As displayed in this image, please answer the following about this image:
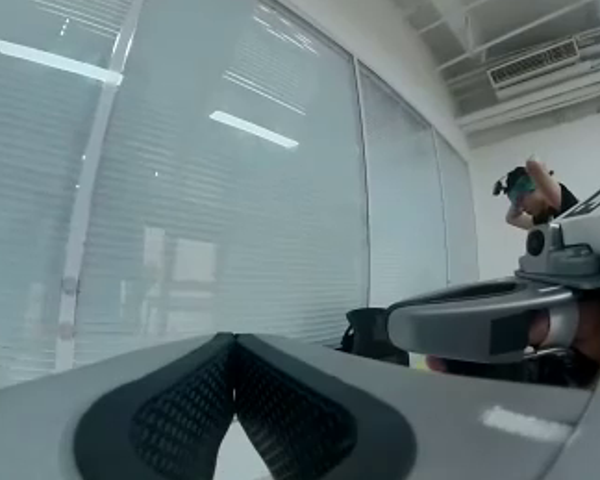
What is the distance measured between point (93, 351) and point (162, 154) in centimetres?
50.0

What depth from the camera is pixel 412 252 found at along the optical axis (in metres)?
1.600

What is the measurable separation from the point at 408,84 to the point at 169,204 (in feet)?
6.717

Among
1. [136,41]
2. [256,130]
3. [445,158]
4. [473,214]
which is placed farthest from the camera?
[473,214]

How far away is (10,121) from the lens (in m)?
0.348

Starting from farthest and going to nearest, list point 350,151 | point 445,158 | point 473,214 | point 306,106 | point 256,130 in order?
point 473,214, point 445,158, point 350,151, point 306,106, point 256,130

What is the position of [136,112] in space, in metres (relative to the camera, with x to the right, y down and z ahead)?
(-0.398, -0.318, 0.566)

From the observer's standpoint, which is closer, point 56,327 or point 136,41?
point 56,327

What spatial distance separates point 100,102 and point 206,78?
0.338m

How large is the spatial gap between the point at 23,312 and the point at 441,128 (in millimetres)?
2943

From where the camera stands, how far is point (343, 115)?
1.221 metres

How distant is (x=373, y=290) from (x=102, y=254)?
42.43 inches

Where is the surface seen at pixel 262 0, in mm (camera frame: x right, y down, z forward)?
(-105, -992, 919)

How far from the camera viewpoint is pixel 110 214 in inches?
20.67

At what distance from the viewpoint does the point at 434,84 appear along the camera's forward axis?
8.198 feet

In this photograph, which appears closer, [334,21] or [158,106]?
[158,106]

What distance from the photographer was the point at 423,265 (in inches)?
67.64

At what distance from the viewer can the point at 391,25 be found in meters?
1.954

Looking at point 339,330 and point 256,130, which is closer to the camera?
point 256,130

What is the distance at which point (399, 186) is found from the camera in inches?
61.08

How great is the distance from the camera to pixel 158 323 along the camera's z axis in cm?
60.6

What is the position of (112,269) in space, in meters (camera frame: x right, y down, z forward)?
(-0.408, 0.078, 0.528)

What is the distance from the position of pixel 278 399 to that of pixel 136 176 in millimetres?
645
